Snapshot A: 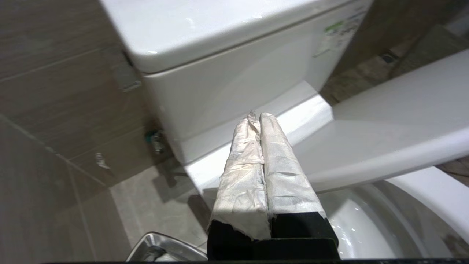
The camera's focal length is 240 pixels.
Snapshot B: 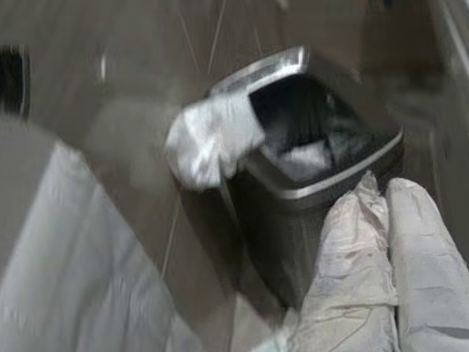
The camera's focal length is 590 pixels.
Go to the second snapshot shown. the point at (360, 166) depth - 617 millimeters
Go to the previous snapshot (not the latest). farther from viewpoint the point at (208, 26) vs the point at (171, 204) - the point at (171, 204)
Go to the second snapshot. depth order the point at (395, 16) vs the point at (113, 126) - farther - the point at (395, 16)
